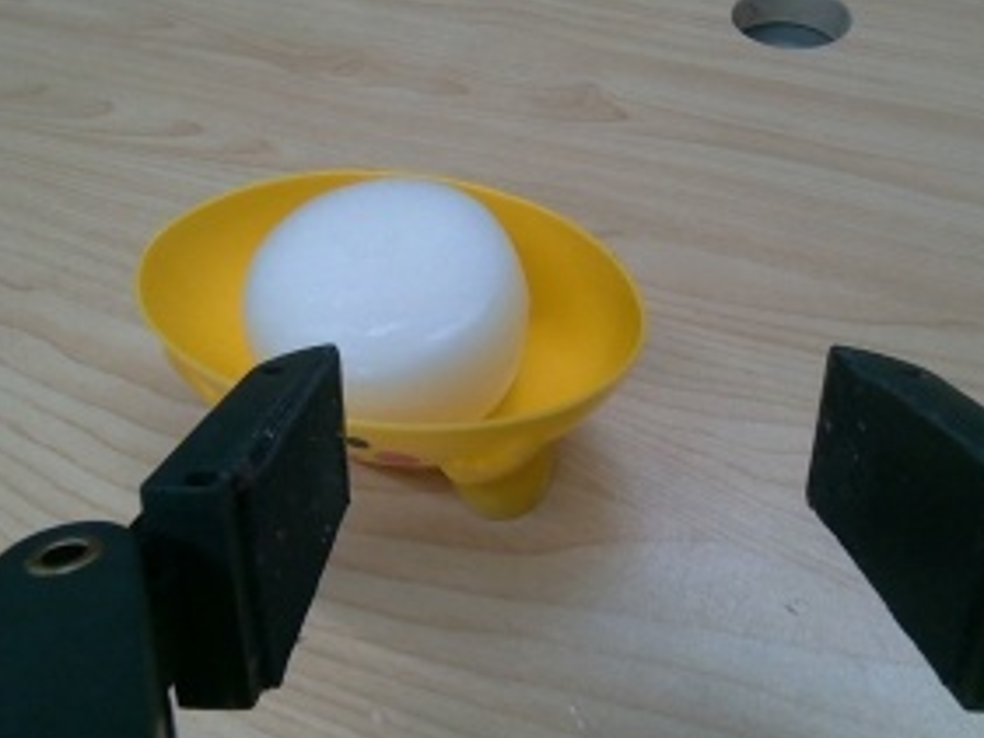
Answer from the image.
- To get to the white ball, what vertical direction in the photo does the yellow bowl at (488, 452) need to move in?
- Up.
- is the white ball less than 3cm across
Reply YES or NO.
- NO.
